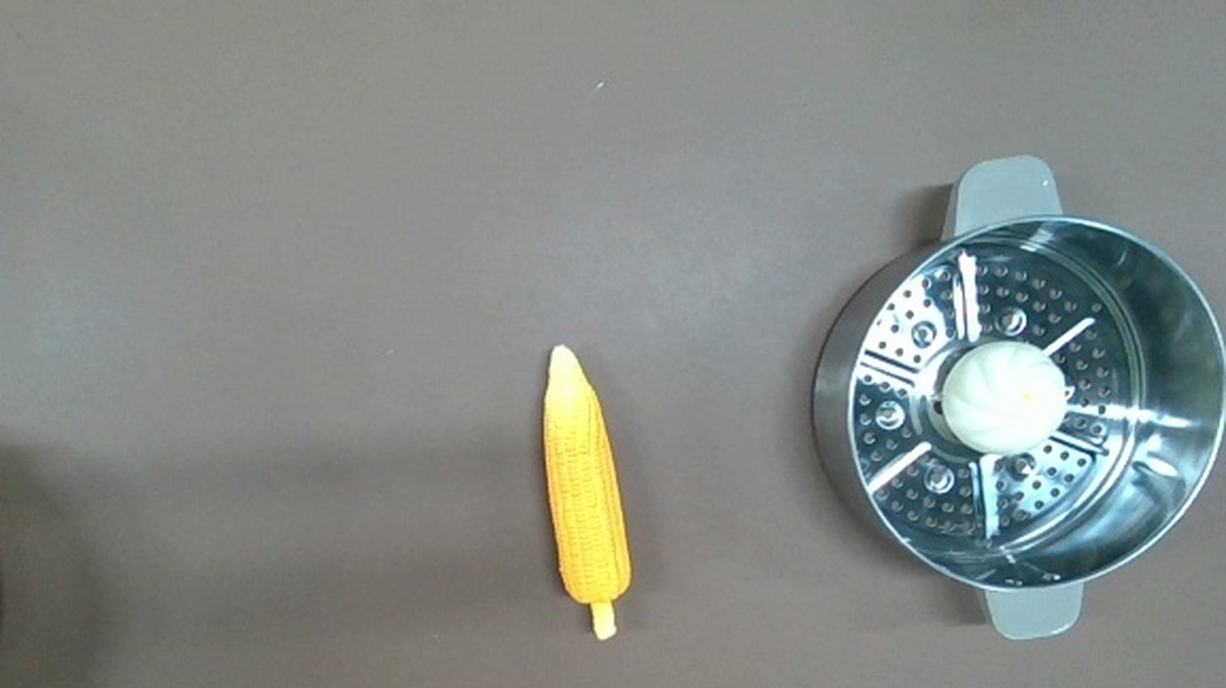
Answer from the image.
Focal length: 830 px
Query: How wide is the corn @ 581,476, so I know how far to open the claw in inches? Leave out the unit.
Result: 1.8
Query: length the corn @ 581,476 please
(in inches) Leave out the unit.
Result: 8.2
